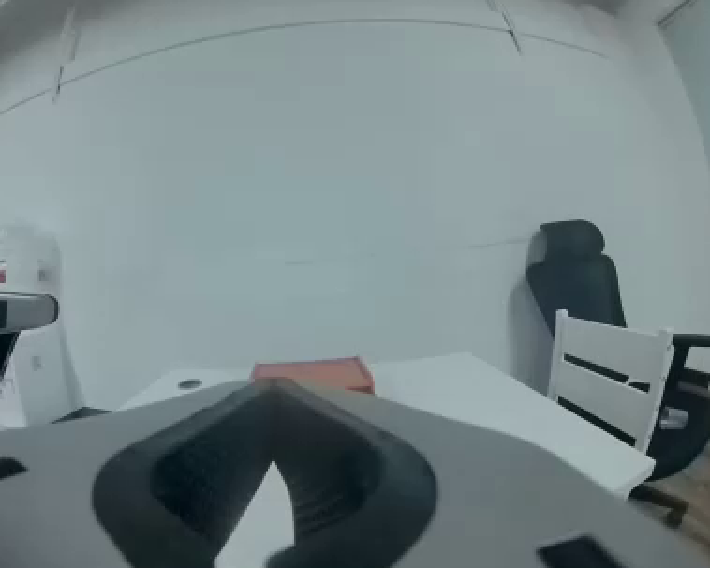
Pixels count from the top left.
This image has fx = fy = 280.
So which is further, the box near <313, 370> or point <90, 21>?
Point <90, 21>.
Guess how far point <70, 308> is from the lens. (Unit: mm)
905 mm.
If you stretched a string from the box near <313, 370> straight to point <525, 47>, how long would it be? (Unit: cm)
176.1 cm.
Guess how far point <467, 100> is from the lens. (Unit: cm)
107.5 cm.
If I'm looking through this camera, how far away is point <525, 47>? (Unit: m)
1.106 m.
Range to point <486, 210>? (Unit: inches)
43.8 in.
